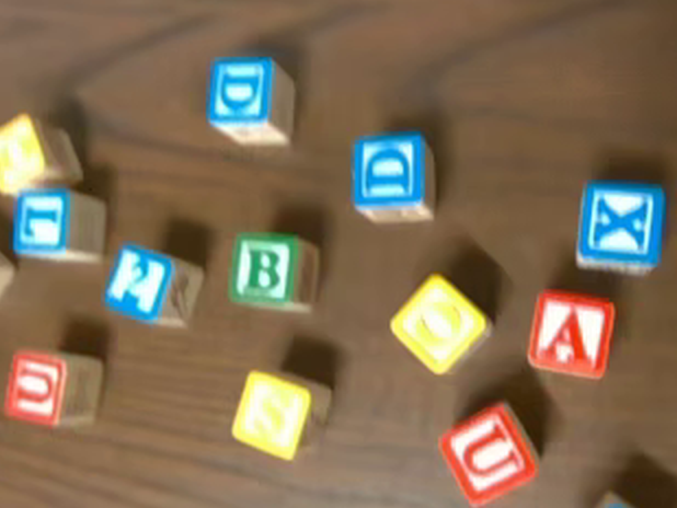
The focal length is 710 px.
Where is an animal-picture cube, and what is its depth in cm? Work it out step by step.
Location: (489, 452)
Edges: (471, 419), (509, 490)
Size in pixels = sqrt((509 - 471)**2 + (490 - 419)**2) = 81 px
Physical size ~ 3.2 cm
Depth = focal length * physical size / size in pixels = 710 * 3.2 / 81 = 28.0 cm
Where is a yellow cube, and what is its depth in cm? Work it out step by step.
Location: (439, 325)
Edges: (409, 299), (470, 353)
Size in pixels = sqrt((470 - 409)**2 + (353 - 299)**2) = 81 px
Physical size ~ 3.3 cm
Depth = focal length * physical size / size in pixels = 710 * 3.3 / 81 = 28.9 cm
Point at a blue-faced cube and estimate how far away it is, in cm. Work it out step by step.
Location: (250, 82)
Edges: (251, 58), (251, 143)
Size in pixels = 143 - 58 = 85 px
Physical size ~ 3.9 cm
Depth = focal length * physical size / size in pixels = 710 * 3.9 / 85 = 32.6 cm
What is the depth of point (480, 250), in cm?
32.1
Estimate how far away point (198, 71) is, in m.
0.364
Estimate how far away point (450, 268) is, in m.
0.323
